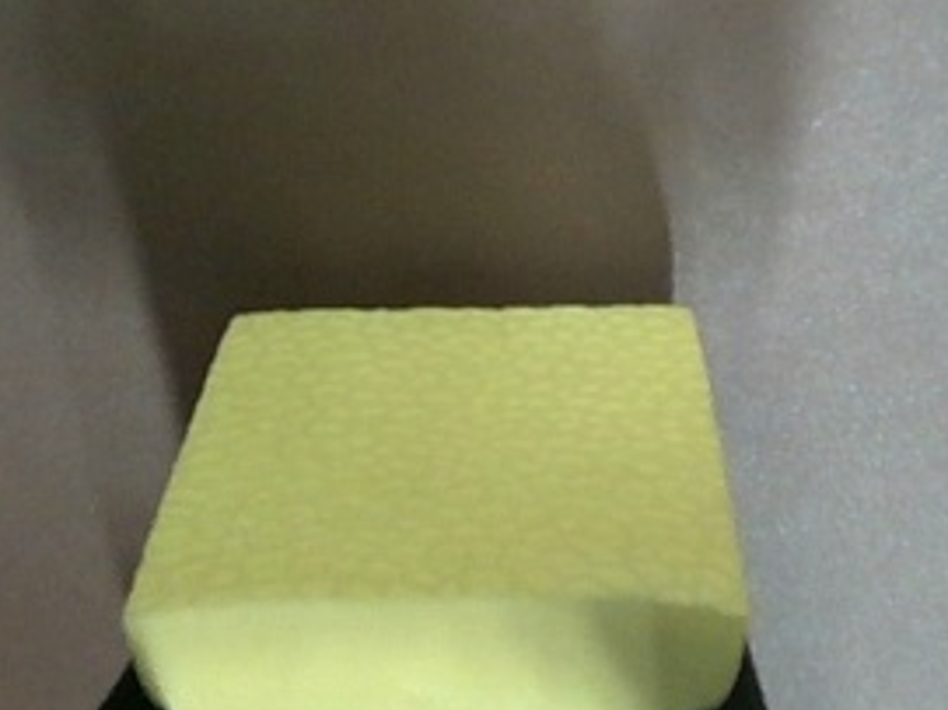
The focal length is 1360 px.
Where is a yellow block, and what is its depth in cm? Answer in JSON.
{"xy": [439, 610], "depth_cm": 12.4}
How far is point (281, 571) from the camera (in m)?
0.128
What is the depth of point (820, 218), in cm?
17.9
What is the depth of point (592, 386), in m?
0.157
